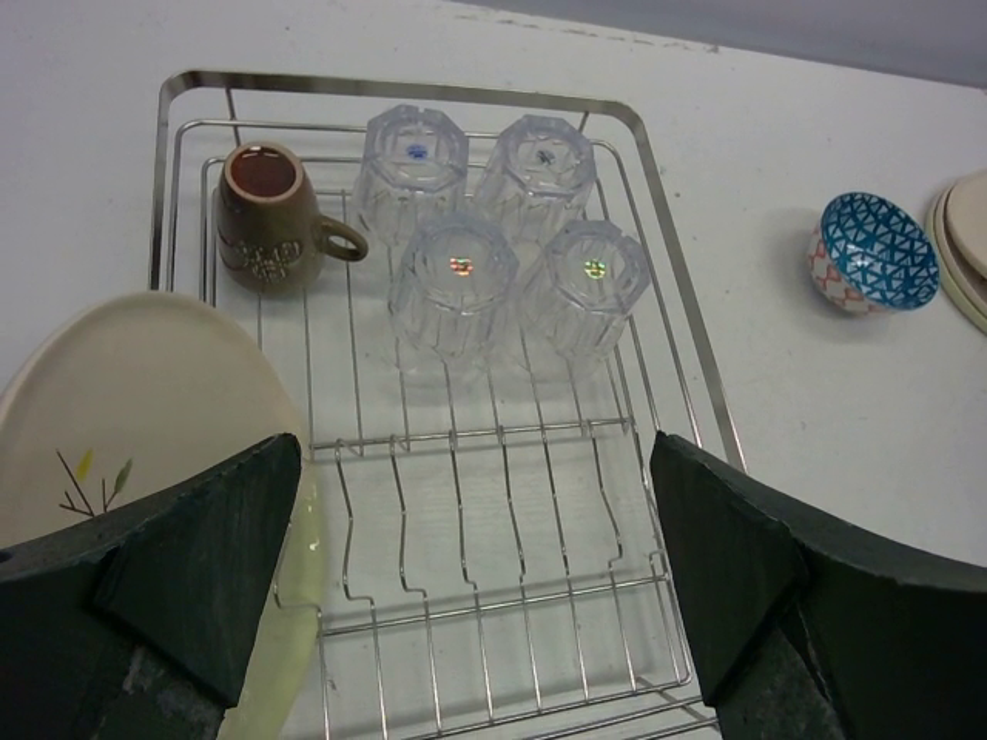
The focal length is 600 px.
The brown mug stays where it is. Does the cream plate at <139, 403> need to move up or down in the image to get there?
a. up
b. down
a.
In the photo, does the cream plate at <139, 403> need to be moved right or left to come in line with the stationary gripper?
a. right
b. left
a.
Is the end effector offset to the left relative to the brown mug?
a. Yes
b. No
b.
